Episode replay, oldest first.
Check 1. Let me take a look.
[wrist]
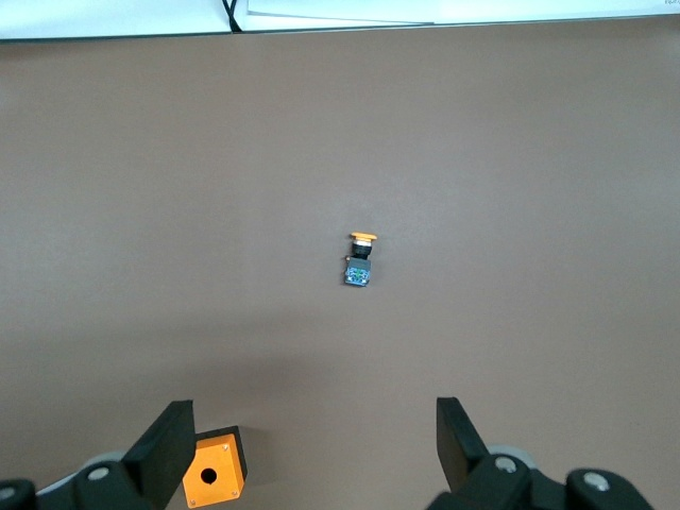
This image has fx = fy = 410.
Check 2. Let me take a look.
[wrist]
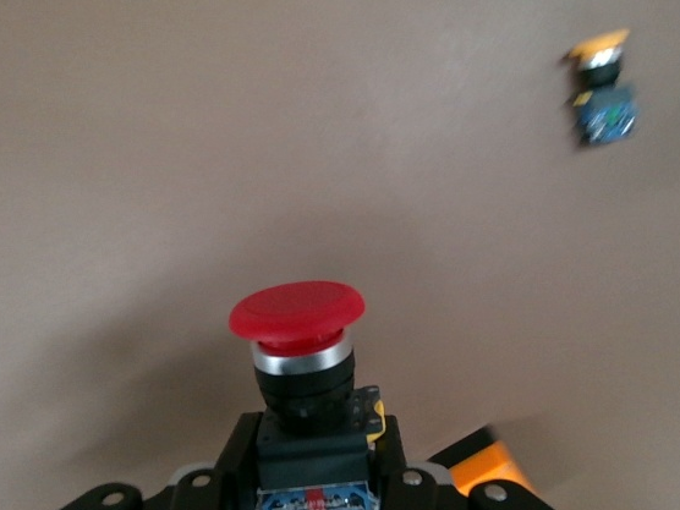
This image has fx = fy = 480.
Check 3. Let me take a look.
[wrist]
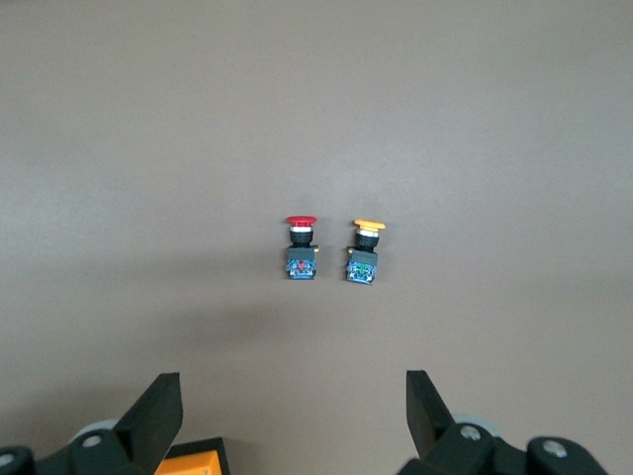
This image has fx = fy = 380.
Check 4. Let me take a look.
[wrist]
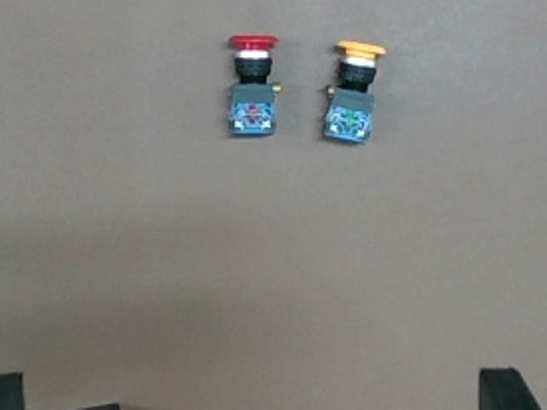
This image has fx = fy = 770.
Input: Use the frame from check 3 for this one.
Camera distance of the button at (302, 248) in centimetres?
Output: Approximately 47.1 cm
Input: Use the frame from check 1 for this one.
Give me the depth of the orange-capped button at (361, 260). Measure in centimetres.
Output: Approximately 60.3 cm
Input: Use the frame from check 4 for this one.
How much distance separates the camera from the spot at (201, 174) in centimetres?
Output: Approximately 62.5 cm
